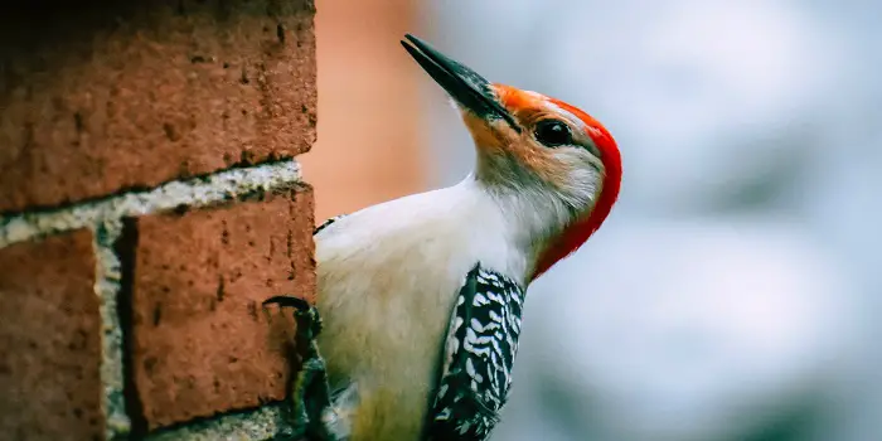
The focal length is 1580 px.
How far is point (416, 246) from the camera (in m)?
0.542
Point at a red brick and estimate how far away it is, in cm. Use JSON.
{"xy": [218, 304], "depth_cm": 39.4}
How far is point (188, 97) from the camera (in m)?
0.386
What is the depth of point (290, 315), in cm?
41.1
